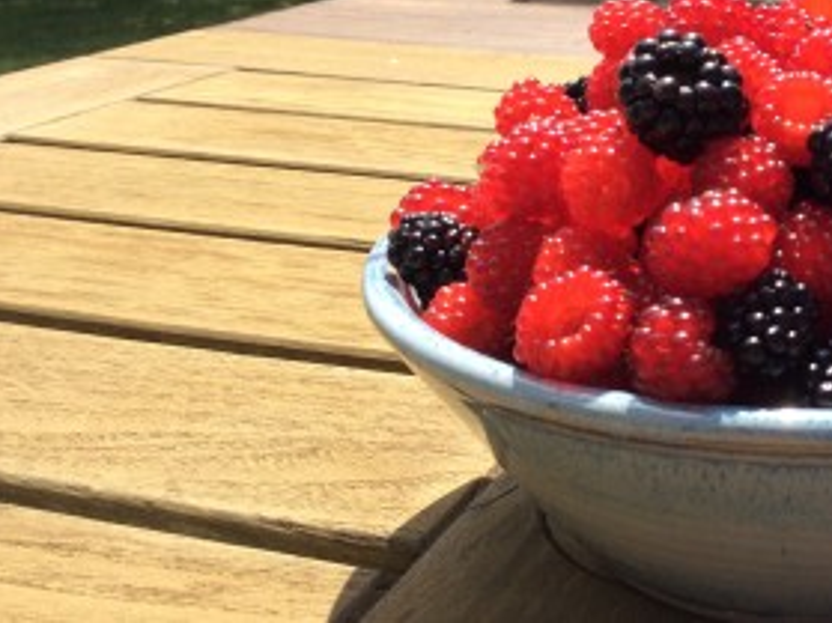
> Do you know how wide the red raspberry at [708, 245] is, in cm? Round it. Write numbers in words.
Two centimetres.
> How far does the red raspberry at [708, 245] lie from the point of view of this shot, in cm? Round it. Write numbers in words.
Forty centimetres.
